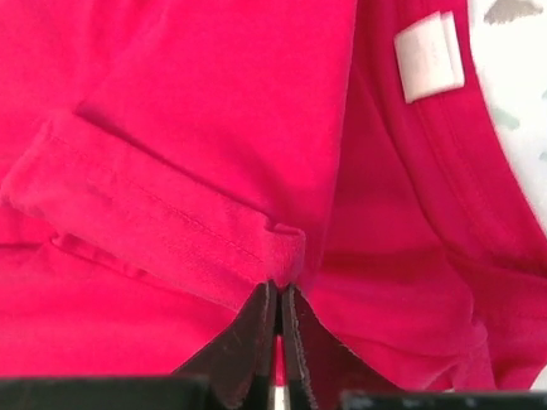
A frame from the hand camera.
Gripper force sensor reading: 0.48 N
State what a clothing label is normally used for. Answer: Showing size, brand or care details
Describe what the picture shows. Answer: A dark two-fingered gripper is positioned over a rumpled piece of bright pinkish-red fabric with a small white tag, lying on a pale patterned surface.
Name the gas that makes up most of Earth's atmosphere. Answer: Nitrogen makes up most of Earth's atmosphere.
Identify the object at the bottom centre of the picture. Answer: It is a dark gripper with two fingers that come together at their tips.
Depth of the white neck tag located at (429, 56) from the viewer? Reply in plain English. Answer: It's roughly 18.7 cm from the lens.
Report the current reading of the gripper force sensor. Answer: The gripper force sensor reads 0.48 N.
